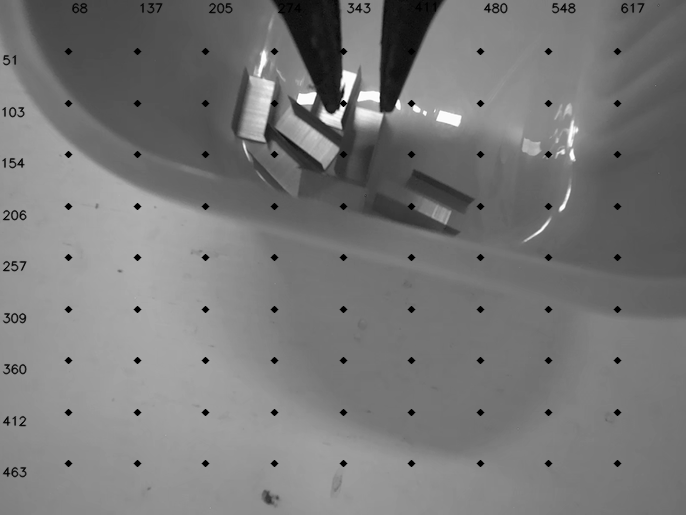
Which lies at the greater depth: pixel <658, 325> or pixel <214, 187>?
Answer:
Pixel <658, 325> is further.
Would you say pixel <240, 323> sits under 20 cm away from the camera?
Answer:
Yes
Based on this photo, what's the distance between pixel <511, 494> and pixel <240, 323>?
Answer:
Roughly 11.2 cm in a straight line.
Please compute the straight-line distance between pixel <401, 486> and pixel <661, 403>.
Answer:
I get 9.8 cm.
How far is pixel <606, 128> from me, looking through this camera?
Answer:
Looks like 9.7 cm.
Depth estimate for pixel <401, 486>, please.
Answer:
Roughly 9.9 cm.
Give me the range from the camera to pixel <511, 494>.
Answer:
About 9.6 cm from the camera.
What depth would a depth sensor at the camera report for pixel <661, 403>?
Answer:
9.5 cm or so.
